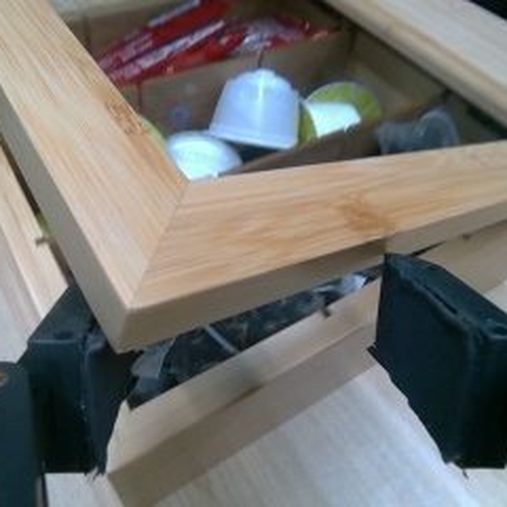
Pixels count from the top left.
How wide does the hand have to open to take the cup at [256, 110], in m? Something like 0.041 m.
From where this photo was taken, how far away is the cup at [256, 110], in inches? Close to 8.6 in.
